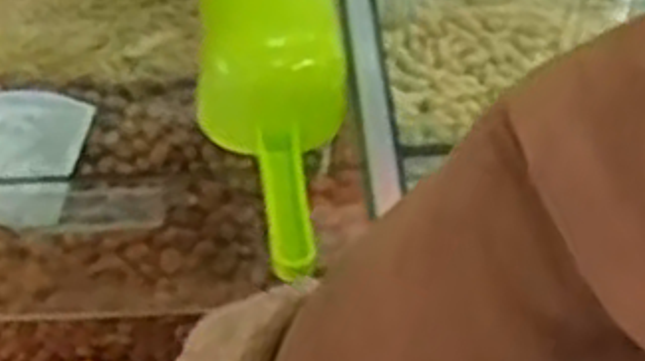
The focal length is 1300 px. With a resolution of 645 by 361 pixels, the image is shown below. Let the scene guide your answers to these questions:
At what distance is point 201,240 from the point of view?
761 mm

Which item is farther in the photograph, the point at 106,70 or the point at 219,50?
the point at 106,70

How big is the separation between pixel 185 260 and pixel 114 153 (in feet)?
0.28

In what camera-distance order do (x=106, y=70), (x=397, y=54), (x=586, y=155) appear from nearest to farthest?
(x=586, y=155) < (x=106, y=70) < (x=397, y=54)

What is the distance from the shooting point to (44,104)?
2.543 ft

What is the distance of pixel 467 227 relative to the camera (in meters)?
0.34

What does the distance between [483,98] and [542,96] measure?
27.56 inches

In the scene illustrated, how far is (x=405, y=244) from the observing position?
35.2 centimetres

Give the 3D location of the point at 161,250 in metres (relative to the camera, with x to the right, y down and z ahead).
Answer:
(-0.092, 0.040, 0.747)

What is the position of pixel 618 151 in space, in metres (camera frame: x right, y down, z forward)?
(0.070, -0.007, 0.303)

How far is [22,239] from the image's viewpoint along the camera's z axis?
73.7 centimetres

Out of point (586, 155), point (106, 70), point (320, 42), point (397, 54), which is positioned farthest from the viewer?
point (397, 54)

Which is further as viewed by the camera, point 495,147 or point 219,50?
point 219,50

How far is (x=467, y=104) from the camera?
101.7cm

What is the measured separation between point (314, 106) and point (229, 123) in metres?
0.04

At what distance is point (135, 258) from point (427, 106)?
34.2 cm

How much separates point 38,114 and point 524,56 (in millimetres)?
436

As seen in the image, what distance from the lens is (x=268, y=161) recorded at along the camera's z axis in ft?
2.05

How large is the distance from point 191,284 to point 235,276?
0.03m

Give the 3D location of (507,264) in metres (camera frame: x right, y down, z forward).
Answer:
(0.048, 0.022, 0.334)

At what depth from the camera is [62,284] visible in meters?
0.73

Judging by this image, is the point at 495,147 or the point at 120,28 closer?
the point at 495,147

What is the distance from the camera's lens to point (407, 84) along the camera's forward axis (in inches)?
40.35
